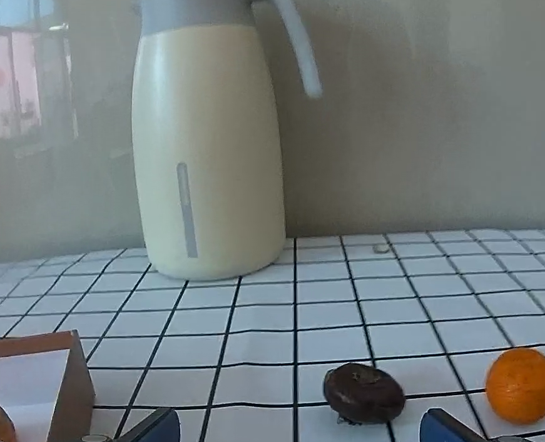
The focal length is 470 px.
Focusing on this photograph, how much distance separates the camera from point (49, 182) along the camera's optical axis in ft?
1.662

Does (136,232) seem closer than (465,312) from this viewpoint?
No

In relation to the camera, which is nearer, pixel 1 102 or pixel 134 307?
pixel 134 307

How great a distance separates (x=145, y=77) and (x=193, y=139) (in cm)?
7.1

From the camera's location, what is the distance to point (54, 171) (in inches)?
19.81

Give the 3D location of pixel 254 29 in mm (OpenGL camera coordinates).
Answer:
(-17, 168, -382)

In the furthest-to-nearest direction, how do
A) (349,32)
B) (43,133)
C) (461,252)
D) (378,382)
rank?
(43,133), (349,32), (461,252), (378,382)

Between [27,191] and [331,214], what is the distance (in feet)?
1.174

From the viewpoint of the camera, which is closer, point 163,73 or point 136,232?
point 163,73

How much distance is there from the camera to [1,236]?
20.69 inches

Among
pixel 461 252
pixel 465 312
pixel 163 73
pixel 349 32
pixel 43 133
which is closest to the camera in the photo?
pixel 465 312

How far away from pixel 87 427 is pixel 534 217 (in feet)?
1.656

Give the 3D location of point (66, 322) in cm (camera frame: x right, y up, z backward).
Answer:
(-16.6, -7.6, -34.4)

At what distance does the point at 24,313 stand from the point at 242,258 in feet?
0.661

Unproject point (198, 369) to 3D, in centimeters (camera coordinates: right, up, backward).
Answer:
(-4.6, -8.9, -27.3)

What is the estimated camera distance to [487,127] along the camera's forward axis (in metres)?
0.469

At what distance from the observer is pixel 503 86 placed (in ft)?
1.494

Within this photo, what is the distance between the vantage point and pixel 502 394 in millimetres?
193

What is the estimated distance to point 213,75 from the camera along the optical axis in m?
0.360

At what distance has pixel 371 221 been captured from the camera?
50.3 centimetres

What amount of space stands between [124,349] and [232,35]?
255mm

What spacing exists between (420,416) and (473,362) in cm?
6.2

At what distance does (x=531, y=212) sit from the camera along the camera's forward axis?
490mm
